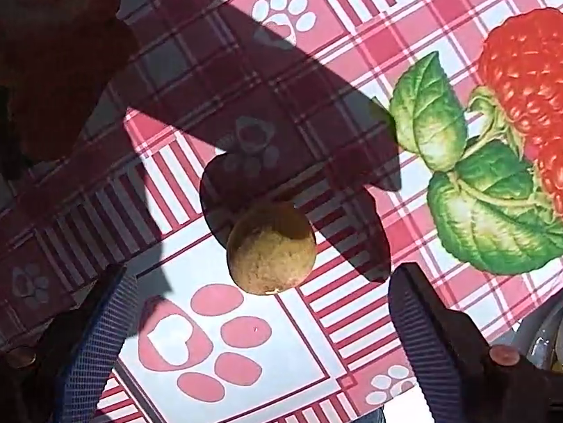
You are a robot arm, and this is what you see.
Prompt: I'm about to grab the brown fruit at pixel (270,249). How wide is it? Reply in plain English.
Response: Just about 1.0 inches.

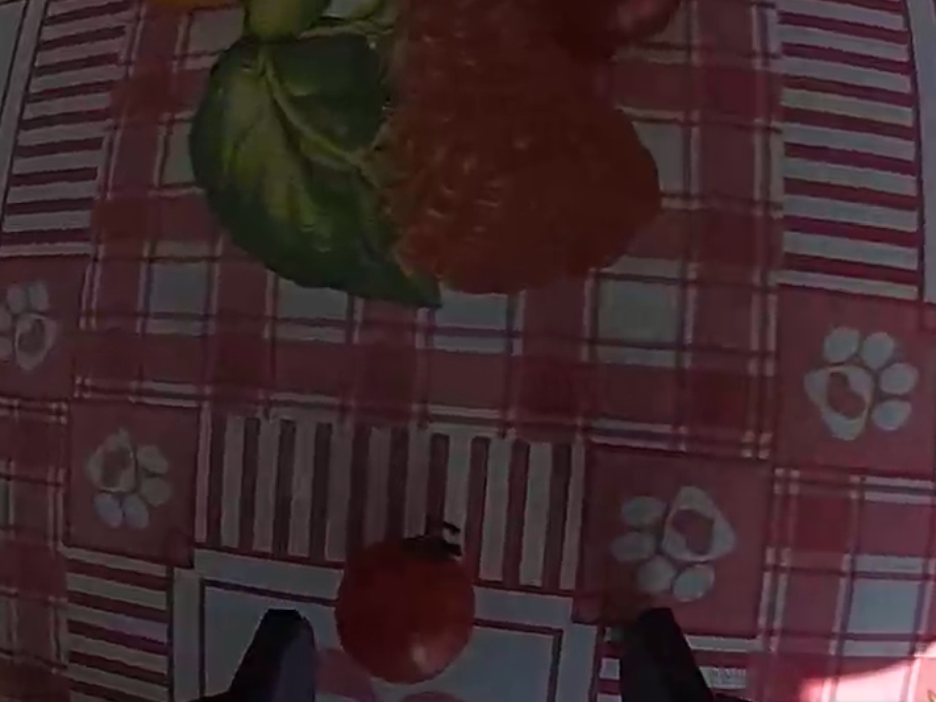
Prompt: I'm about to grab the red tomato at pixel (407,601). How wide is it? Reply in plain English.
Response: Just about 0.8 inches.

